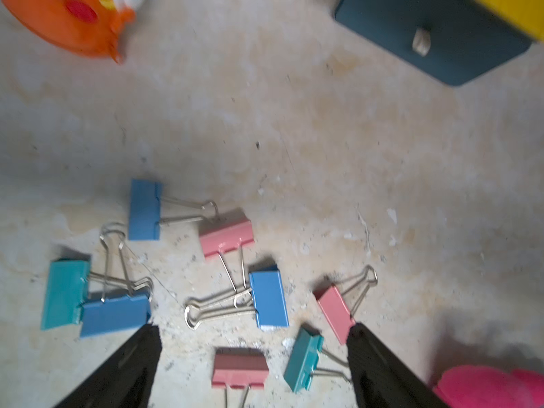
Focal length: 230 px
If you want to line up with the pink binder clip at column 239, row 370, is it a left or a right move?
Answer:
left
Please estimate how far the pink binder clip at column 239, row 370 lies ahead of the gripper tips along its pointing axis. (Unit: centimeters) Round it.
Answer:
approx. 6cm
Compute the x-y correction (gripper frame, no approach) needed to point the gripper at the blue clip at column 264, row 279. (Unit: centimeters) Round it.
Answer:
right by 1cm, down by 7cm
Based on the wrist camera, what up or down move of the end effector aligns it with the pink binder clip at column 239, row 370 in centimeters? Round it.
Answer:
down by 13cm
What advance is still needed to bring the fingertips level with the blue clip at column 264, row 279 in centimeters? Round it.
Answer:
approx. 10cm
